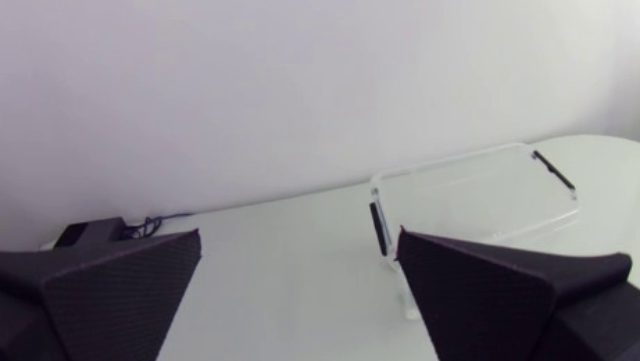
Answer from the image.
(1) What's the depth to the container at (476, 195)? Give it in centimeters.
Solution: 52.5 cm
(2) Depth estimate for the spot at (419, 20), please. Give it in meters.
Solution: 0.568 m
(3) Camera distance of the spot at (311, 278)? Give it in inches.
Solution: 21.8 in
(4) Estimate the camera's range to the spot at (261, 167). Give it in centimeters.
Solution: 72.9 cm
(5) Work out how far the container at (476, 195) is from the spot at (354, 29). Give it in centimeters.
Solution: 39.5 cm
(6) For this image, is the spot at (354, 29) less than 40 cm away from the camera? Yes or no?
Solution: no
